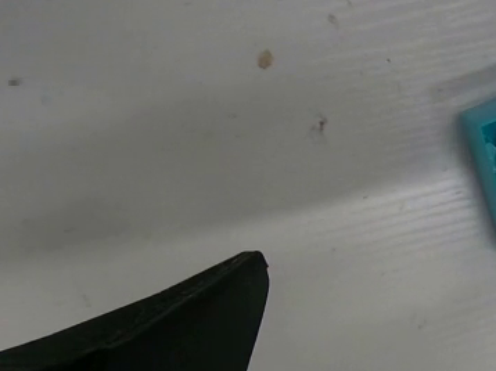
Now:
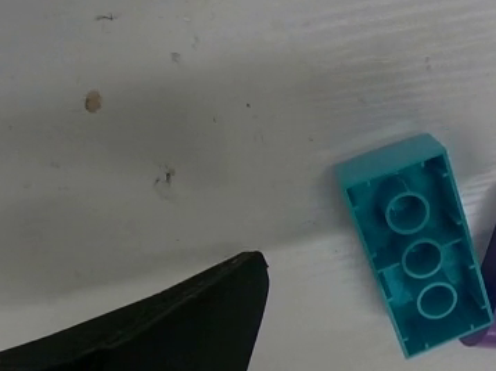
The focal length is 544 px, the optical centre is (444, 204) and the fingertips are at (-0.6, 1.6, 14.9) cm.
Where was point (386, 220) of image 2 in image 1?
out of view
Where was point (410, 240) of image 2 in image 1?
out of view
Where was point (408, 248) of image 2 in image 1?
out of view
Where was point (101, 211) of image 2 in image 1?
[267, 155]
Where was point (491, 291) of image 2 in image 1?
out of view
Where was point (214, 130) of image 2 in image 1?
[360, 82]
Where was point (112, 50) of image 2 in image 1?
[282, 15]
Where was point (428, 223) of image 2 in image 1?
out of view
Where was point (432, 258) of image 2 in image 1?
out of view
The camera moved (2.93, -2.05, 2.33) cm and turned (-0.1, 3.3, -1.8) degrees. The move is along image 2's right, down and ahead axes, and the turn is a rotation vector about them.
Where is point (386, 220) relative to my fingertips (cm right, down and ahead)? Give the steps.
In image 1: out of view, so can't triangulate
Depth by eye ≈ 16.0 cm
Right of the camera = (x − centre x) × depth / focal length = (386 − 444) × 16.0 / 544 = -1.7 cm
Down from the camera = (y − centre y) × depth / focal length = (220 − 204) × 16.0 / 544 = 0.5 cm
From the fingertips = (right, down, depth) − fingertips = (-1.7, 0.5, 16.0) − (-0.6, 1.6, 14.9) = (-1.1, -1.1, 1.1) cm
Between the fingers? no
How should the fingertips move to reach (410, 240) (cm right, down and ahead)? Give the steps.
In image 1: out of view, so can't triangulate
Depth by eye ≈ 16.2 cm
Right of the camera = (x − centre x) × depth / focal length = (410 − 444) × 16.2 / 544 = -1.0 cm
Down from the camera = (y − centre y) × depth / focal length = (240 − 204) × 16.2 / 544 = 1.1 cm
From the fingertips = (right, down, depth) − fingertips = (-1.0, 1.1, 16.2) − (-0.6, 1.6, 14.9) = (-0.4, -0.5, 1.3) cm
Between the fingers? maybe
